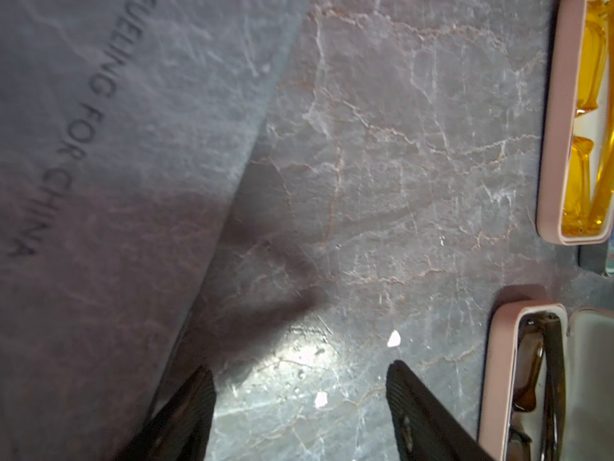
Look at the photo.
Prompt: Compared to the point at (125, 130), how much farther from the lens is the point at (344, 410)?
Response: around 4.7 cm

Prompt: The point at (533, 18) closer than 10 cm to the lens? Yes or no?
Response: no

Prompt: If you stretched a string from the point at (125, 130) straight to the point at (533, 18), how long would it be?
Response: around 25.0 cm

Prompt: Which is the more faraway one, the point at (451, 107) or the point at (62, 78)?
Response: the point at (451, 107)

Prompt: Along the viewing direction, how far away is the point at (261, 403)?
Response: around 11.2 cm

